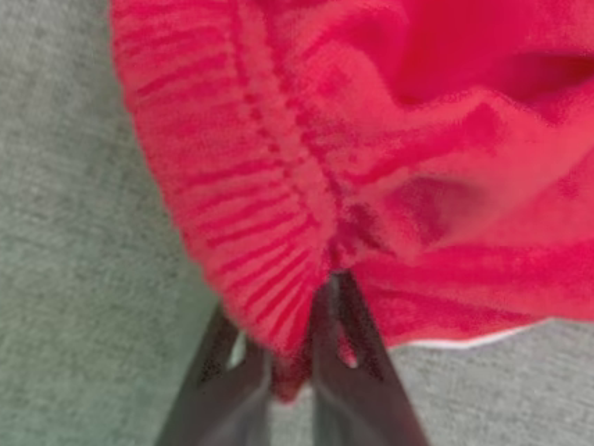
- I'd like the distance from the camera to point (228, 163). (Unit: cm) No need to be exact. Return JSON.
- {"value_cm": 9}
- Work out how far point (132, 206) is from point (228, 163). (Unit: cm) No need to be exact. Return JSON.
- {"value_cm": 2}
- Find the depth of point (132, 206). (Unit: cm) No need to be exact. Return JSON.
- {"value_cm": 10}
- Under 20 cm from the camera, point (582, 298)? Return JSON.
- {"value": true}
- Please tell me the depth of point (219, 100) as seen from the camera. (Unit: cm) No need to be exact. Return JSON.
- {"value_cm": 9}
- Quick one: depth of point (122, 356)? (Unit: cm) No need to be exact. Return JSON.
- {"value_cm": 10}
